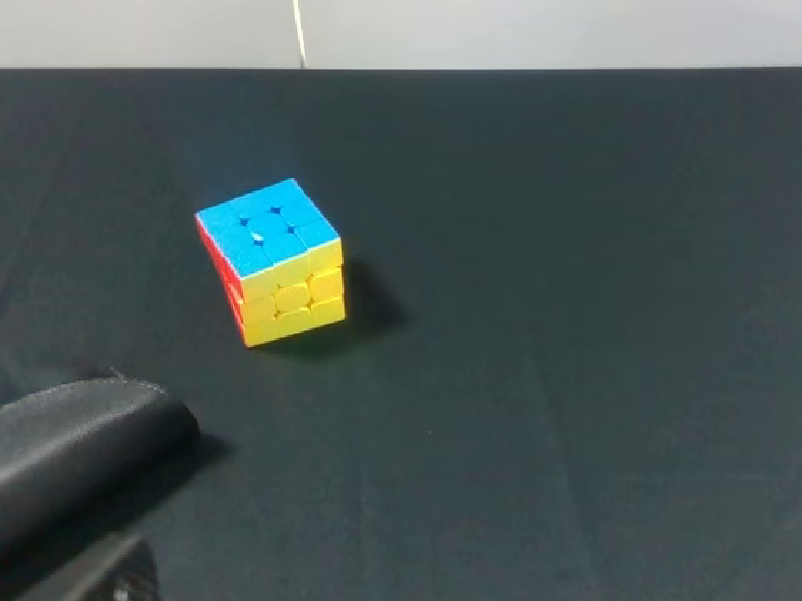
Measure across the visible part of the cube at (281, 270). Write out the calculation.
Physical size ≈ 7.8 cm
Edge pixels: (253, 192), (303, 330)
Size in the image = √((303 − 253)² + (330 − 192)²) = 147 px
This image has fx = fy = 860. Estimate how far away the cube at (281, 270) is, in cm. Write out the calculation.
Distance from the camera = focal length × physical size / size in the image = 860 × 7.8 / 147 = 45.6 cm
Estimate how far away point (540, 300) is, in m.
0.493
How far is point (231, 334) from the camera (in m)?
0.471
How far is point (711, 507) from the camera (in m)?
0.400
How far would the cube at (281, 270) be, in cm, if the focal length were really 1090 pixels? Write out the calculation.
Distance from the camera = focal length × physical size / size in the image = 1090 × 7.8 / 147 = 57.8 cm
